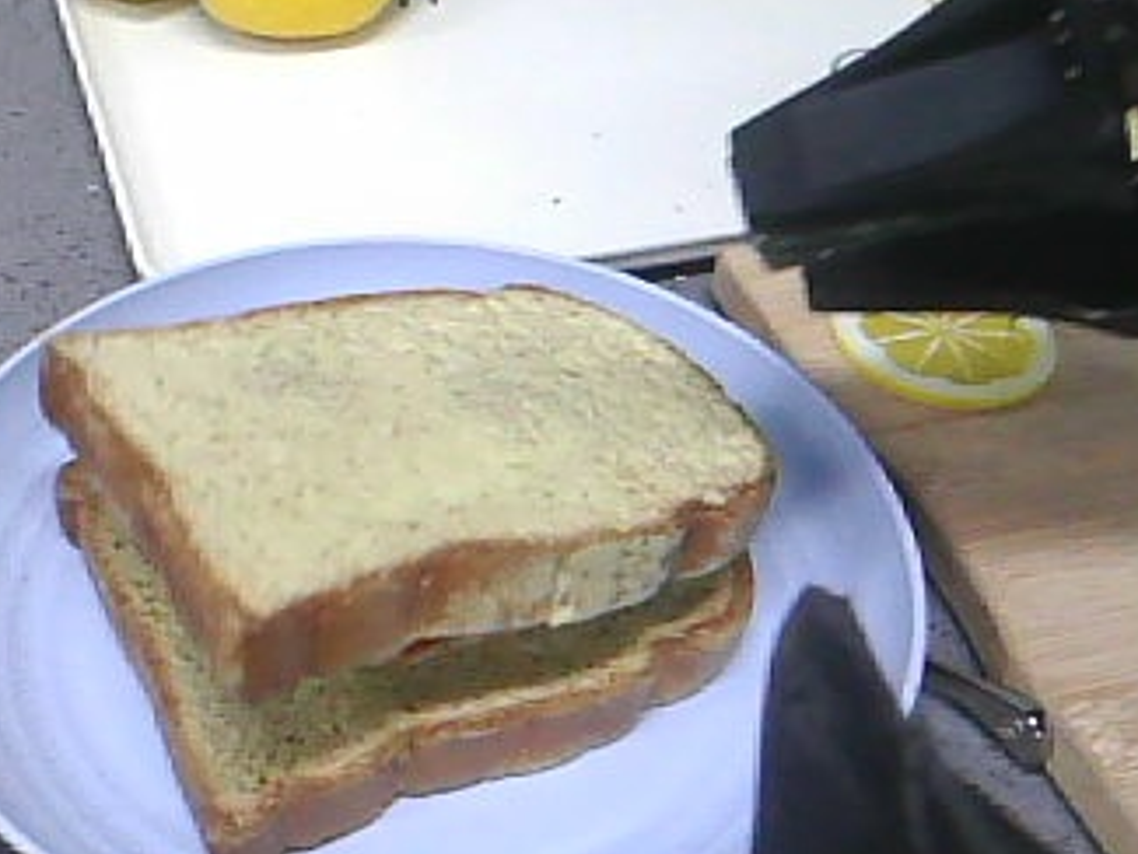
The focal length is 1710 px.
depth of the sandwich at (411, 540) (metres): 0.333
camera range to the white tray at (607, 8) (metres): 0.633
the sandwich at (411, 540) breadth (metres): 0.145
